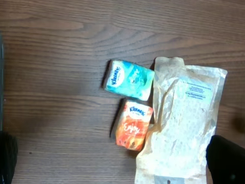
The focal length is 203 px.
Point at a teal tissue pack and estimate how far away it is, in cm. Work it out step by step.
Position in the image: (129, 79)
Endpoints: (105, 73), (151, 84)
Size in the image = sqrt((151 - 105)^2 + (84 - 73)^2) = 47 px
True size: about 7.8 cm
Depth = focal length * true size / size in the image = 203 * 7.8 / 47 = 33.7 cm
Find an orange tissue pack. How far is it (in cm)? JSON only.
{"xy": [132, 125], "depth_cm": 33.2}
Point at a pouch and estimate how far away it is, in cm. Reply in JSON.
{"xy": [183, 122], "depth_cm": 33.9}
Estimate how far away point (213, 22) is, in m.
0.392
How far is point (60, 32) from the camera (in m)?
0.334
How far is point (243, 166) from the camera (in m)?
0.071
